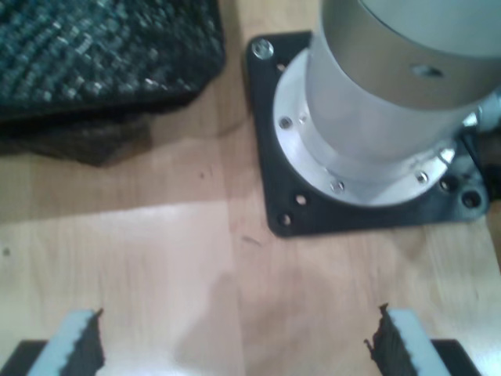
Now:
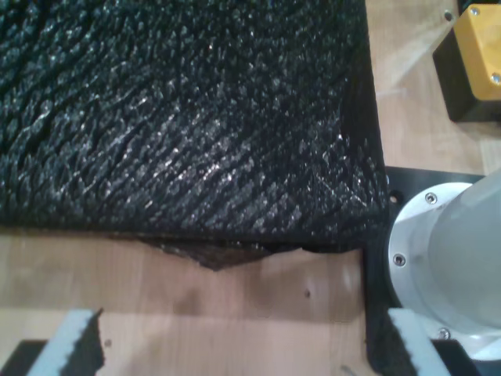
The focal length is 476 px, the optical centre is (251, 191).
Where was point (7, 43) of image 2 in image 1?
out of view
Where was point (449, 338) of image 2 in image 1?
[344, 189]
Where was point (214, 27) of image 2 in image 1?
out of view
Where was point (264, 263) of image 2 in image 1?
[154, 155]
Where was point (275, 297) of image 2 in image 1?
[169, 183]
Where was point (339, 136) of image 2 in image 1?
out of view
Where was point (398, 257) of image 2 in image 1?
[283, 120]
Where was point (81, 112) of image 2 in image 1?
out of view
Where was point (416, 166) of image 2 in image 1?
[304, 30]
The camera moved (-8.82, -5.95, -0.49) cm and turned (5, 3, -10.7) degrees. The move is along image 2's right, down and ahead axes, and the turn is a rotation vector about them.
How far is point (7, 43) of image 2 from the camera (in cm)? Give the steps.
Match in image 1: out of view, so can't triangulate
Depth by eye: about 25.4 cm
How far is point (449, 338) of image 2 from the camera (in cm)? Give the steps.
Match in image 1: (344, 189)
Lens distortion: small
Corrected for the turn = (344, 189) rotated by (-5, -3, 10.7) degrees = (314, 245)
Shift in x = 314 - 449 = -135 px
Pixels from centre = 314 - 251 = 63 px
Depth = (focal length * move right - pixels from centre * move ahead) / shift = (476 * (-8.82) - 63 * (-0.49)) / (-135) = (-4198.32 - (-30.87)) / (-135) = -4167.45 / (-135) = 30.9 cm
